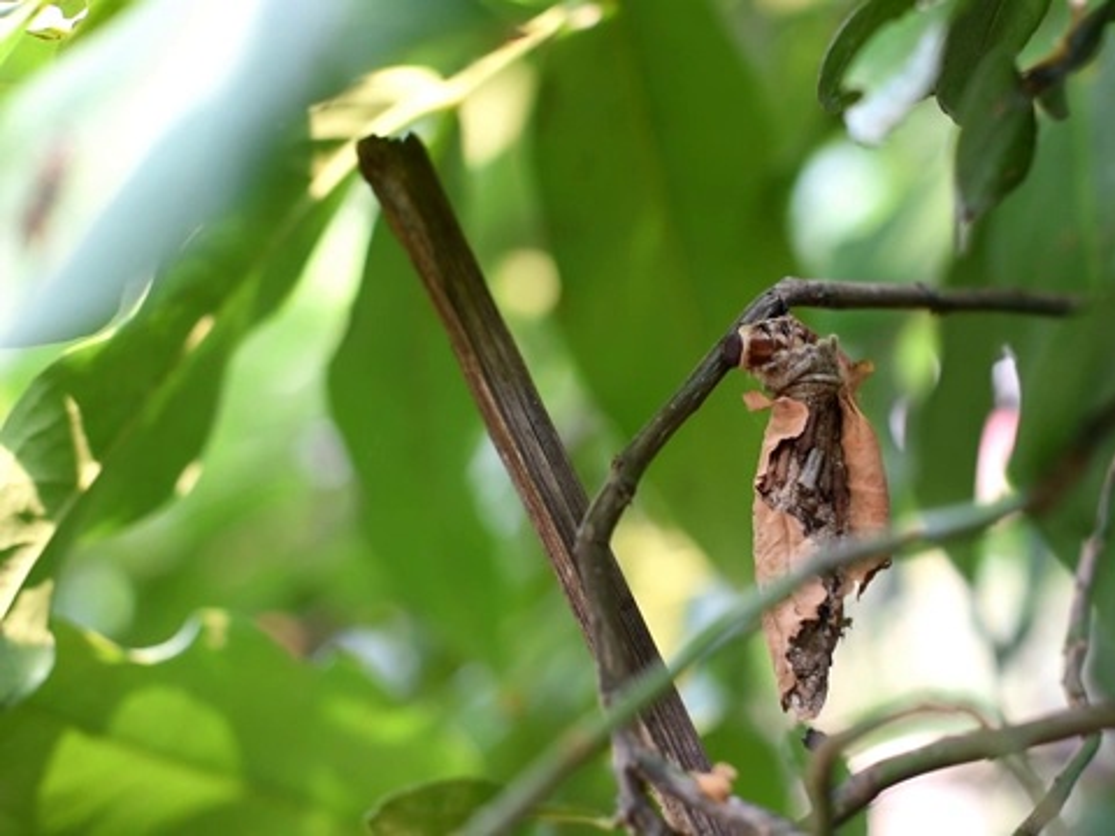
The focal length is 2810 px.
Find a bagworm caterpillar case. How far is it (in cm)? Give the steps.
Position in the image: (811, 493)
Edges: (793, 316), (811, 716)
Span in the image = √((811 − 793)² + (716 − 316)²) = 400 px
Physical span ≈ 4.1 cm
Distance from the camera = focal length × physical span / span in the image = 2810 × 4.1 / 400 = 28.8 cm
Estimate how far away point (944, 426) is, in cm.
38.5
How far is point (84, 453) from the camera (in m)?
0.337
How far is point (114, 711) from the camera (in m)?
0.365
